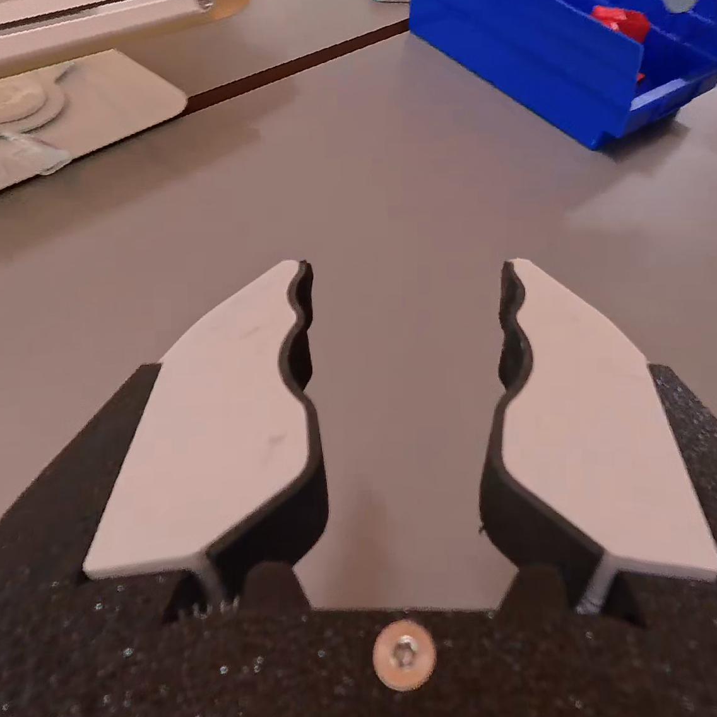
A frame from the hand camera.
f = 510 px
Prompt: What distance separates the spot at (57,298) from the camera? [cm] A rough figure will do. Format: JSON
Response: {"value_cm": 31}

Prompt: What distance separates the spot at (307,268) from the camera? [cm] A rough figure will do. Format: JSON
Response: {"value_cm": 13}

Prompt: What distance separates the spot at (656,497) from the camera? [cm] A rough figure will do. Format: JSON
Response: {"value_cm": 7}

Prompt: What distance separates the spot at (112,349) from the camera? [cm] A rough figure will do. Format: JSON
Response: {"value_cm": 29}

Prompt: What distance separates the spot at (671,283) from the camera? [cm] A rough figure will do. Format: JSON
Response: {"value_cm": 35}

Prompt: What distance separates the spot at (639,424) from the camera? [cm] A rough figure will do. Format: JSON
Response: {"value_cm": 8}

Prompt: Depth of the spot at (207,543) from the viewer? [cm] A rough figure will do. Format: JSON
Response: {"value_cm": 7}

